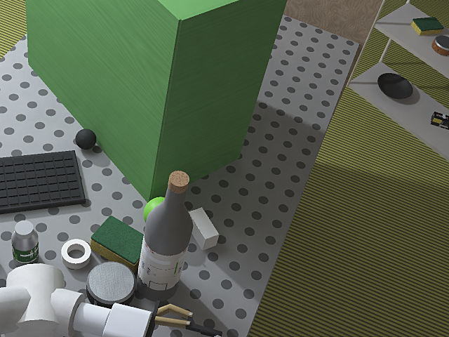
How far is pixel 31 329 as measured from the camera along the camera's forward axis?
1029 millimetres

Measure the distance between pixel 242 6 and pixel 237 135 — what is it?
0.359 m

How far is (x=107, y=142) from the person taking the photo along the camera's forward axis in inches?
53.59

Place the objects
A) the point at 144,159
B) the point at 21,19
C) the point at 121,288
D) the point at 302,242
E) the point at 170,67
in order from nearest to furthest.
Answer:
the point at 170,67, the point at 121,288, the point at 144,159, the point at 302,242, the point at 21,19

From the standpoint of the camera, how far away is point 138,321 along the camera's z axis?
103.4cm

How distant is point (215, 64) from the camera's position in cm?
113.6

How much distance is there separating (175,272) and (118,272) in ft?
0.371

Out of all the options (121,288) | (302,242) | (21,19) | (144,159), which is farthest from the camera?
(21,19)

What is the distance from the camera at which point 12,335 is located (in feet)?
3.388

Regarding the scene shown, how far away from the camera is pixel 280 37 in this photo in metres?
1.759

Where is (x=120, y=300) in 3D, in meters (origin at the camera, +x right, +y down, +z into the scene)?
(-0.178, 0.225, 1.146)

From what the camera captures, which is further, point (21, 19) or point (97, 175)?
point (21, 19)

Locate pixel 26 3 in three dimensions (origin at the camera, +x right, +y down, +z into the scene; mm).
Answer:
(-411, -343, 1394)

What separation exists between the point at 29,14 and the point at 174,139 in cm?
45.7

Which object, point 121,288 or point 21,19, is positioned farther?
point 21,19

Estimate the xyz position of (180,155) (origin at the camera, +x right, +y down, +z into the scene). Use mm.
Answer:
(-83, -25, 1274)

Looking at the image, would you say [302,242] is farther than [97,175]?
Yes

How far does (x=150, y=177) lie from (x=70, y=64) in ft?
0.955

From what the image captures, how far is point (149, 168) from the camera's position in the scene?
49.81 inches

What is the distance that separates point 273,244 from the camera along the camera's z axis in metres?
1.323

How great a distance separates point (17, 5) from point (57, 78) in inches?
59.11

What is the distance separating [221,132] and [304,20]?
2.090 feet

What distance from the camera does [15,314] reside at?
3.286 feet
